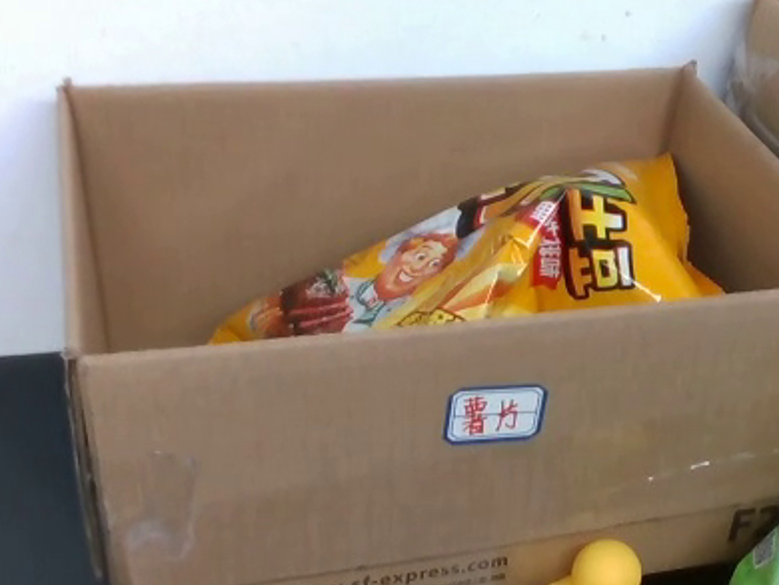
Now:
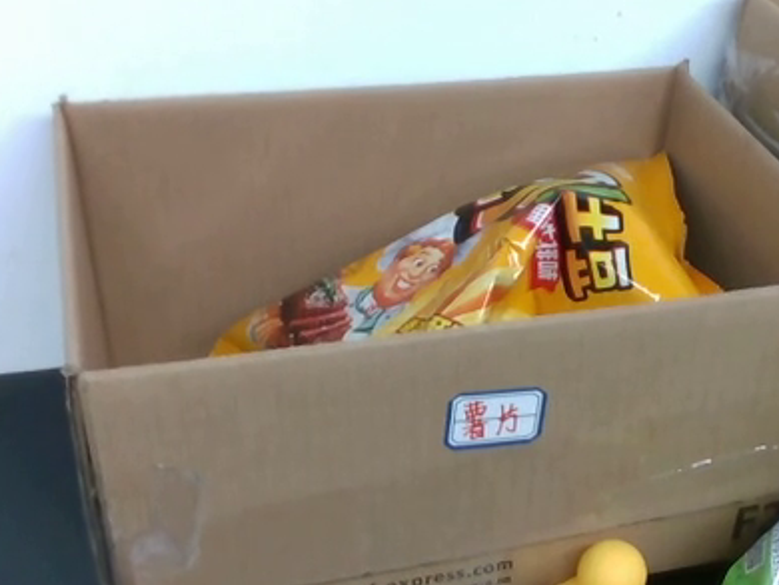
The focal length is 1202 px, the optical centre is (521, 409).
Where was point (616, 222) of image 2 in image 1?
[619, 221]
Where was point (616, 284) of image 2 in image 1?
[618, 283]
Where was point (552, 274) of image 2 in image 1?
[554, 271]
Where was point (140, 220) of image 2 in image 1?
[142, 206]
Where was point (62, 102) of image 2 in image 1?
[67, 86]
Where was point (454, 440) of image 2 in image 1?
[453, 435]
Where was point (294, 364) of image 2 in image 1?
[295, 354]
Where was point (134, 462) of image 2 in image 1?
[131, 448]
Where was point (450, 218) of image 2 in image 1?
[453, 212]
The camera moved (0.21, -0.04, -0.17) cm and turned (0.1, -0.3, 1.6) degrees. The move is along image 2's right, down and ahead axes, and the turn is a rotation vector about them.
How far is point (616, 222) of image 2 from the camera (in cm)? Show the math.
Match in image 1: (619, 221)
Lens distortion: small
Corrected for the turn = (619, 221) rotated by (-0.1, 0.3, -1.6) degrees = (620, 220)
Parallax in x = 620 - 616 = 4 px, too small to triangulate
Estimated depth: about 55.2 cm
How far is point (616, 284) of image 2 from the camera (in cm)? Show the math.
Match in image 1: (618, 283)
Lens distortion: small
Corrected for the turn = (618, 283) rotated by (-0.1, 0.3, -1.6) degrees = (621, 282)
Parallax in x = 621 - 616 = 5 px, too small to triangulate
Estimated depth: about 54.0 cm
